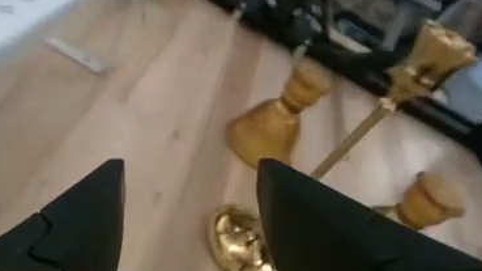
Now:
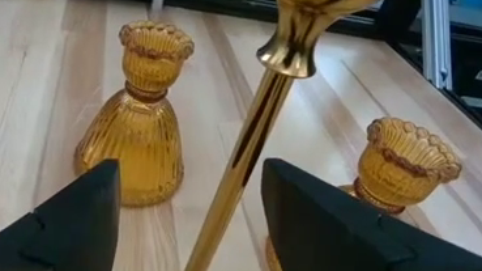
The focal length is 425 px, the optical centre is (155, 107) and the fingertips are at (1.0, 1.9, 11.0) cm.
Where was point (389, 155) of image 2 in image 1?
[424, 193]
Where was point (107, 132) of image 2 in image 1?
[254, 120]
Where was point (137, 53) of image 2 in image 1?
[297, 79]
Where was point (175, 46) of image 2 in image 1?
[322, 87]
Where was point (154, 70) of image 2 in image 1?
[303, 94]
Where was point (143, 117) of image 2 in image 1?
[281, 119]
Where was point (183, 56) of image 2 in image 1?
[322, 93]
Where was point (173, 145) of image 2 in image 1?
[291, 145]
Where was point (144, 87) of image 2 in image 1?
[292, 101]
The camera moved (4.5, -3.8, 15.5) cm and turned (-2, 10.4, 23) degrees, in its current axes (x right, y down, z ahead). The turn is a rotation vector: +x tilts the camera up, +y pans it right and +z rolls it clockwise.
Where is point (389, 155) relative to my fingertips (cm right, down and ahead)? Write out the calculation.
In image 1: (424, 193)
Lens distortion: small
Without the rotation = (424, 193) rotated by (2, -10.4, -23) degrees = (335, 84)
Disparity in y = 84 − 155 = -71 px
Pixels from centre = 84 − 107 = -23 px
Depth = (focal length × move down − pixels from centre × move ahead) ÷ disparity = (425 × (-3.8) − (-23) × 15.5) ÷ (-71) = (-1615 − (-356.5)) ÷ (-71) = -1258.5 ÷ (-71) = 17.7 cm
Right of the camera ≈ 9.9 cm
Down from the camera ≈ 2.0 cm
Offset = (right, down, depth) − fingertips = (9.9, 2.0, 17.7) − (1.0, 1.9, 11.0) = (8.9, 0.1, 6.7) cm
Between the fingers? no
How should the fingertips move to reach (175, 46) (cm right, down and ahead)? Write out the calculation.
In image 1: (322, 87)
Lens distortion: small
Without the rotation = (322, 87) rotated by (2, -10.4, -23) degrees = (218, 28)
Disparity in x = 218 − 175 = 43 px
Pixels from centre = 218 − 155 = 63 px
Depth = (focal length × move right − pixels from centre × move ahead) ÷ disparity = (425 × 4.5 − 63 × 15.5) ÷ 43 = (1912.5 − 976.5) ÷ 43 = 936 ÷ 43 = 21.8 cm
Right of the camera = (x − centre x) × depth ÷ focal length = (175 − 155) × 21.8 ÷ 425 = 1.0 cm
Down from the camera = (y − centre y) × depth ÷ focal length = (46 − 107) × 21.8 ÷ 425 = -3.1 cm
Offset = (right, down, depth) − fingertips = (1.0, -3.1, 21.8) − (1.0, 1.9, 11.0) = (0.0, -5.0, 10.8) cm
Between the fingers? no
